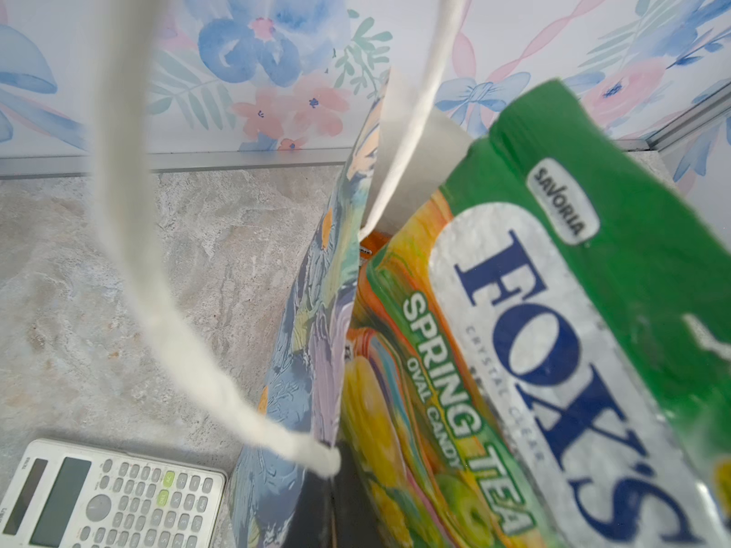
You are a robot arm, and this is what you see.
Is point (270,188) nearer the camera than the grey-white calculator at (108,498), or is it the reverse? grey-white calculator at (108,498)
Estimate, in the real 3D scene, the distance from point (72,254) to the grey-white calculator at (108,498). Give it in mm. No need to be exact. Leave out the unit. 227
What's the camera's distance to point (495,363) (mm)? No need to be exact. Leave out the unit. 84
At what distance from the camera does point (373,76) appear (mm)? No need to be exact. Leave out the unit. 378
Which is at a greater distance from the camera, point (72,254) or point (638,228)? point (72,254)
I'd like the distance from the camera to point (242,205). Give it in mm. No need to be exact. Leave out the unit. 373
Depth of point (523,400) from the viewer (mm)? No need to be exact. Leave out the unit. 79
